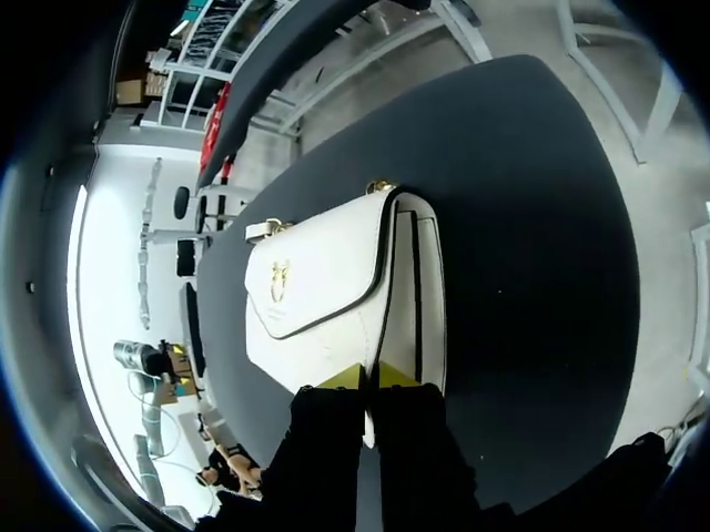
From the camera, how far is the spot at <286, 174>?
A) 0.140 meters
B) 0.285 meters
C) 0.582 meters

B) 0.285 meters

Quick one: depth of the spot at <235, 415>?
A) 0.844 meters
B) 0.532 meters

B) 0.532 meters

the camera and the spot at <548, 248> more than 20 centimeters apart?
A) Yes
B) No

B) No

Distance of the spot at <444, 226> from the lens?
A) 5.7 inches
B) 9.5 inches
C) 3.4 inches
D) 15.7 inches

A) 5.7 inches

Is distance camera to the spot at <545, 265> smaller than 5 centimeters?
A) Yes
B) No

B) No

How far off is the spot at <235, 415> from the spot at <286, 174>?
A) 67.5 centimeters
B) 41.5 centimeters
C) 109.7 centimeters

A) 67.5 centimeters

